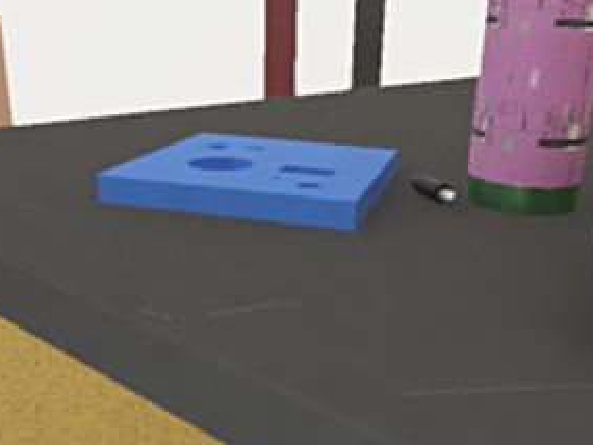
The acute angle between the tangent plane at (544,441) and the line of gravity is 90 degrees.
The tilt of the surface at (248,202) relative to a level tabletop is 89 degrees.
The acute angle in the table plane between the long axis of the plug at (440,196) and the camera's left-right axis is 69 degrees.
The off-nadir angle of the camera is 73 degrees.
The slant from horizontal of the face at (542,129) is 90 degrees.
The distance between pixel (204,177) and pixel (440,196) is 4.8 inches.
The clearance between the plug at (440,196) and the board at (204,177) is 0.6 inches.
